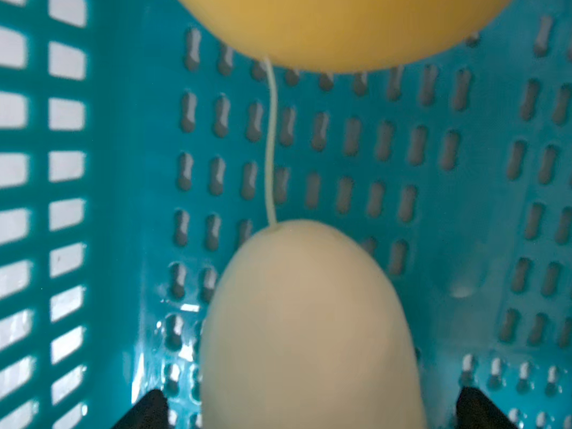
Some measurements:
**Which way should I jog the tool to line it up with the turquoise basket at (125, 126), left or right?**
left

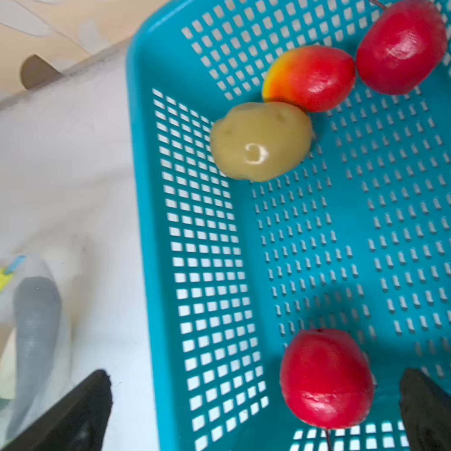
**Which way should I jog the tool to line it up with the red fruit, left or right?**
right

